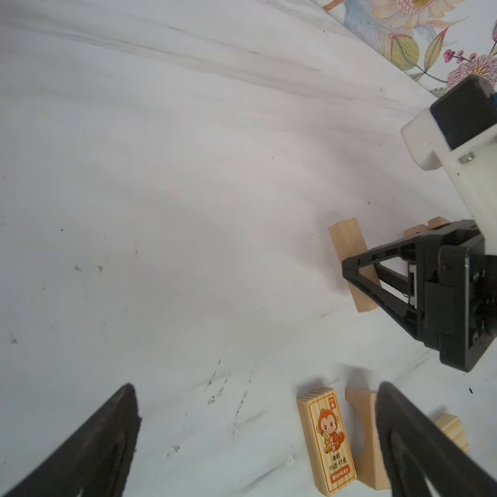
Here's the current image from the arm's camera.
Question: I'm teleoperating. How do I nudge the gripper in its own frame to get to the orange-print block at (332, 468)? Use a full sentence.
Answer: The displacement from the fingertips to the orange-print block at (332, 468) in the end-effector frame is 0.056 m to the right, 0.143 m down and 0.050 m forward.

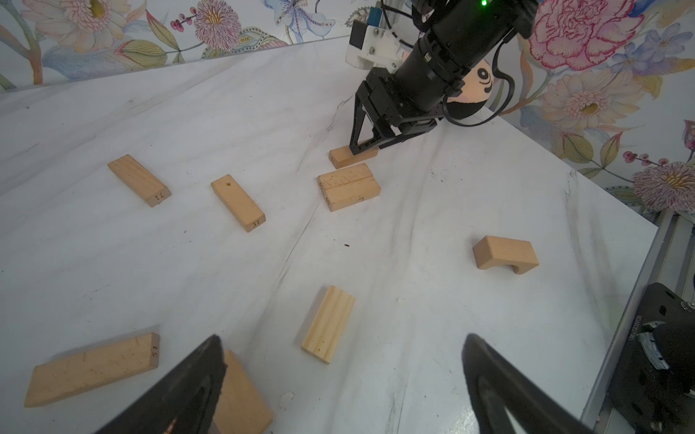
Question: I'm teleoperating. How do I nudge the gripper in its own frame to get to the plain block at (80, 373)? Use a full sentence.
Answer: The displacement from the fingertips to the plain block at (80, 373) in the end-effector frame is 0.196 m to the left, 0.097 m down and 0.053 m forward.

